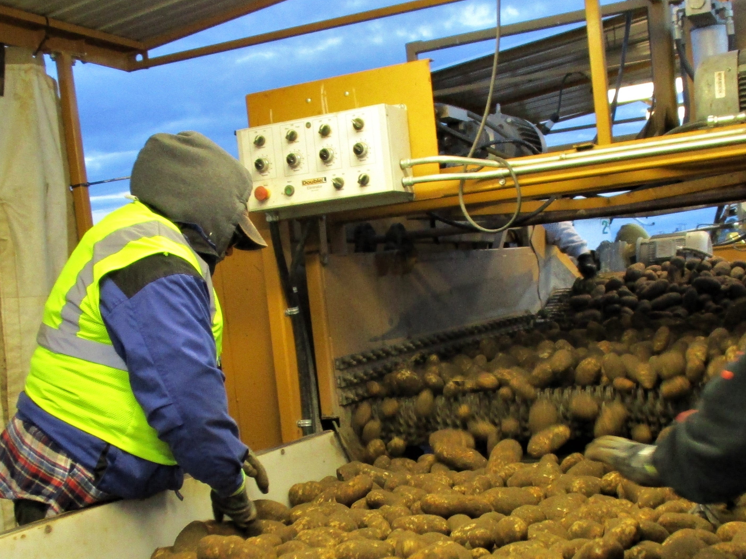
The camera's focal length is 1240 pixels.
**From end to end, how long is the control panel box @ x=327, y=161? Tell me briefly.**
Roughly 43 centimeters.

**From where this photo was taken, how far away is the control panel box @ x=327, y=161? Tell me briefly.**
It's roughly 333 centimeters from the lens.

